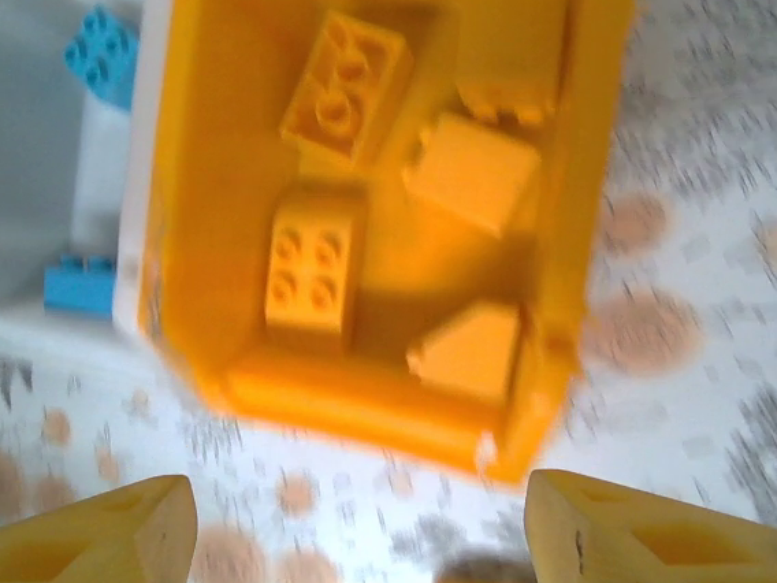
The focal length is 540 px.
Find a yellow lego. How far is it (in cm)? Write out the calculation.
Pixel: (315, 260)
Edges: (305, 348), (322, 193)
Size in pixels = √((322 − 305)² + (348 − 193)²) = 156 px
Physical size ≈ 6.1 cm
Depth = focal length × physical size / size in pixels = 540 × 6.1 / 156 = 21.1 cm
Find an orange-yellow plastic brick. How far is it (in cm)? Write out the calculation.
Pixel: (357, 71)
Edges: (322, 157), (376, 27)
Size in pixels = √((376 − 322)² + (157 − 27)²) = 141 px
Physical size ≈ 4.9 cm
Depth = focal length × physical size / size in pixels = 540 × 4.9 / 141 = 18.8 cm
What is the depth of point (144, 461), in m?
0.262
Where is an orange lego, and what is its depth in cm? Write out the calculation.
Pixel: (467, 356)
Edges: (454, 390), (476, 302)
Size in pixels = √((476 − 454)² + (390 − 302)²) = 91 px
Physical size ≈ 3.0 cm
Depth = focal length × physical size / size in pixels = 540 × 3.0 / 91 = 17.8 cm
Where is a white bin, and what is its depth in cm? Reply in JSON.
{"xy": [19, 158], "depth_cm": 23.4}
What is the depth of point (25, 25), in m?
0.227
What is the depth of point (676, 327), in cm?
18.6
